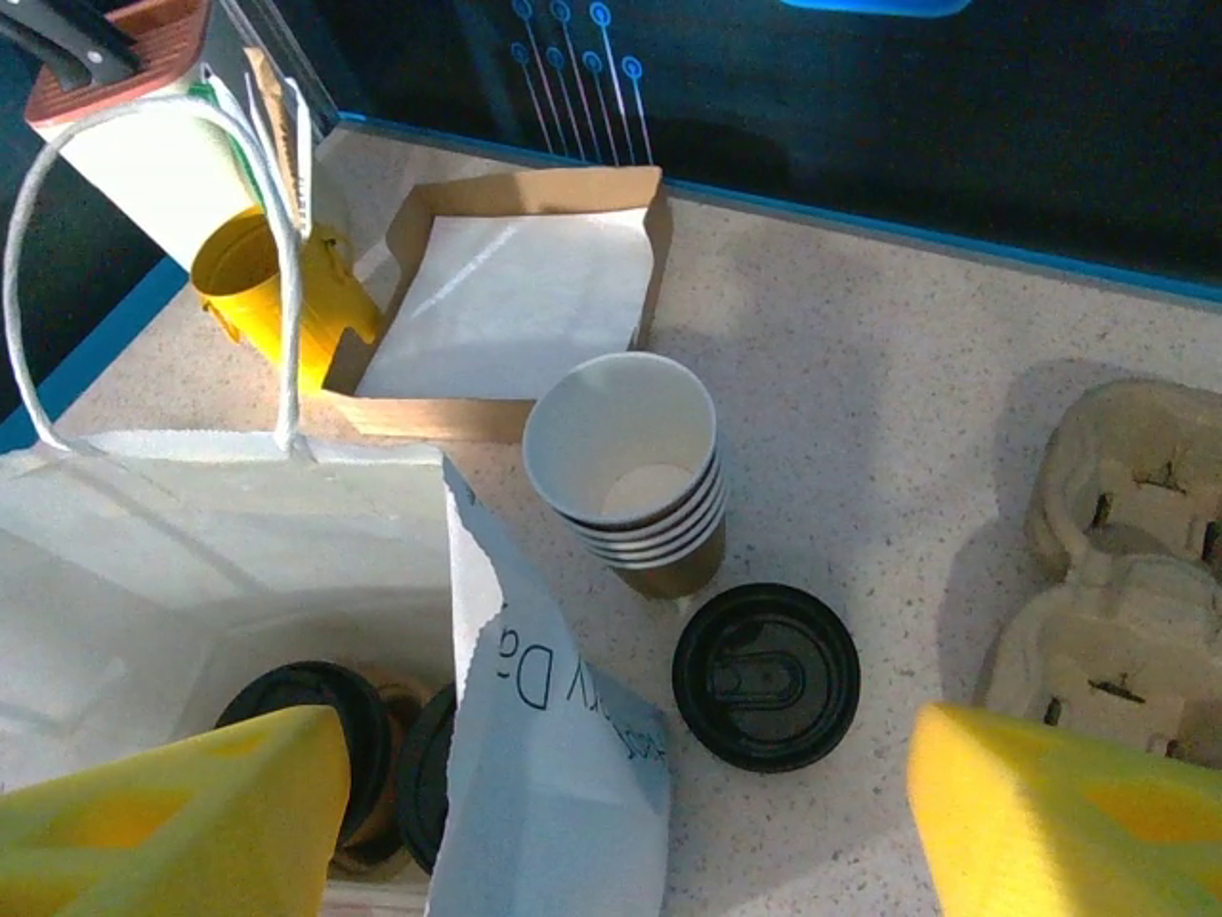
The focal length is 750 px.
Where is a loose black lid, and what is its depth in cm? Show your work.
Position in the image: (766, 677)
Endpoints: (765, 583), (765, 772)
Apparent size = 772 - 583 = 189 px
Physical size: about 9.0 cm
Distance = focal length * physical size / apparent size = 750 * 9.0 / 189 = 35.7 cm
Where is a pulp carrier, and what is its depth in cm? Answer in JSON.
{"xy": [1119, 575], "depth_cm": 31.2}
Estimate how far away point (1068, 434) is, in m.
0.34
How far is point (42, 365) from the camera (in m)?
0.70
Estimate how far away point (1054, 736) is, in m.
0.08
